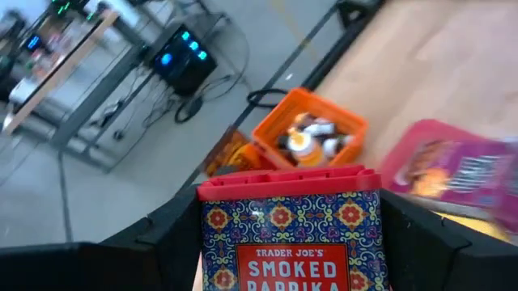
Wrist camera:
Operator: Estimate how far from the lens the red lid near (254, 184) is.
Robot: Estimated at 9 cm.
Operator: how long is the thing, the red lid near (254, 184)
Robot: I'd put the red lid near (254, 184) at 6 cm.
